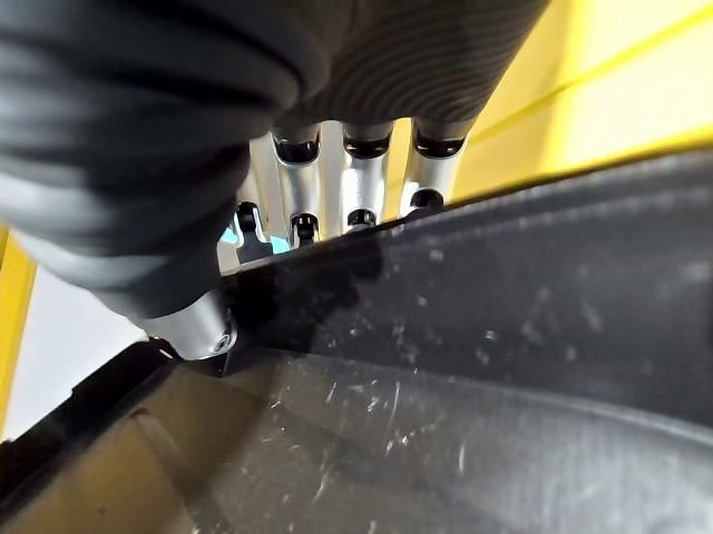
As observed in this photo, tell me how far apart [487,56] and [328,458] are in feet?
0.29

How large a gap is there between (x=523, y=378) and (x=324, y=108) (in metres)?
0.07

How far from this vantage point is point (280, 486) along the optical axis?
0.08 meters

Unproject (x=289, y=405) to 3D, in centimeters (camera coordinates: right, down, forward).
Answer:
(-1.4, 3.3, 9.4)

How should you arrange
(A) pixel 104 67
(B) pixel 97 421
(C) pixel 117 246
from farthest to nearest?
(B) pixel 97 421 → (C) pixel 117 246 → (A) pixel 104 67

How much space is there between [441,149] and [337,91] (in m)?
0.06

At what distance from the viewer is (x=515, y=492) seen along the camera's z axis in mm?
58

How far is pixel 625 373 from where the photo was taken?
0.194 feet

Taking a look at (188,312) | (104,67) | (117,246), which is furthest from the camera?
(188,312)

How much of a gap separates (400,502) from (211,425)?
63 millimetres

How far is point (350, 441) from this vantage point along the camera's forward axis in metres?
0.08

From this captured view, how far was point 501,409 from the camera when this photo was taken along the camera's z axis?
0.228 feet

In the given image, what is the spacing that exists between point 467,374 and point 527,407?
13mm

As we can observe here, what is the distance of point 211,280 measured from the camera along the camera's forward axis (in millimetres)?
83

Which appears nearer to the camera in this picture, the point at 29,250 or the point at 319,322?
the point at 29,250

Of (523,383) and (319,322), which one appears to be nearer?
(523,383)

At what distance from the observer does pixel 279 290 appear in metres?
0.10

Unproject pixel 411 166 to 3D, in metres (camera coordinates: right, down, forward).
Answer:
(0.027, -0.045, 0.134)

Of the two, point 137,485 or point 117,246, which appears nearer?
point 117,246

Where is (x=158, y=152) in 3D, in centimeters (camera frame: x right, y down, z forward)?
(-2.6, -1.9, 5.1)

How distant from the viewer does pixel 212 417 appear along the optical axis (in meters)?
0.11

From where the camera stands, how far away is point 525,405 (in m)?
0.07
